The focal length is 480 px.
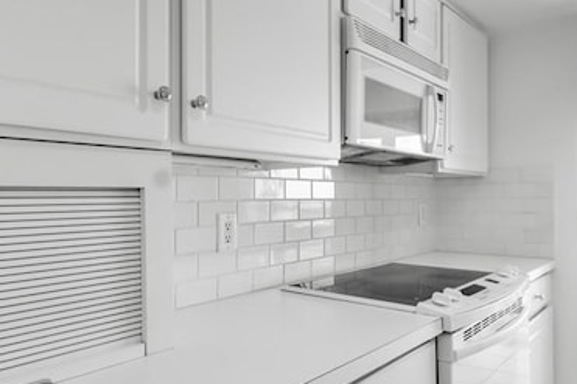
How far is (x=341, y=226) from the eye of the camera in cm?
215

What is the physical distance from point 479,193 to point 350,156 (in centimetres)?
123

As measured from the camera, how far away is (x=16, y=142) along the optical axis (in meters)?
0.86

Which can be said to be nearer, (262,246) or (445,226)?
(262,246)

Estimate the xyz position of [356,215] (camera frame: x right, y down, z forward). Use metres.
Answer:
(0.33, 0.11, 2.24)

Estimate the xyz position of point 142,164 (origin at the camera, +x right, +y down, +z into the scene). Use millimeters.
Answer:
(-310, -60, 1033)

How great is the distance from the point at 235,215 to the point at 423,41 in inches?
43.3

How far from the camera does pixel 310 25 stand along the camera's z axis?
4.67 feet

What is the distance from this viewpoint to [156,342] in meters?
1.06

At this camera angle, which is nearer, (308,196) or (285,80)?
(285,80)

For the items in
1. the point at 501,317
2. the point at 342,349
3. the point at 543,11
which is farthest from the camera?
the point at 543,11

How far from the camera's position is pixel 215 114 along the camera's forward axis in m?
1.15

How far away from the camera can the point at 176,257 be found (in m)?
1.50

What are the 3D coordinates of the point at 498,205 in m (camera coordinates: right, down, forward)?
(1.20, 0.08, 2.65)

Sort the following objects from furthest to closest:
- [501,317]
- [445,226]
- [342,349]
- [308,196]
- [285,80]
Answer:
[445,226] → [308,196] → [501,317] → [285,80] → [342,349]

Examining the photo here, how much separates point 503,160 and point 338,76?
1543mm

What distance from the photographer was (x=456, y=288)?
170 centimetres

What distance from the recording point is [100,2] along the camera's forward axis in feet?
3.03

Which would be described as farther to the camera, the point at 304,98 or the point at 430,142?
the point at 430,142

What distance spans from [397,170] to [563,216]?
95cm

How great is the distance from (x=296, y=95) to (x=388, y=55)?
54 cm

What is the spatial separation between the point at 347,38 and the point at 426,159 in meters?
0.84

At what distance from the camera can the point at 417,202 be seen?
2692 millimetres
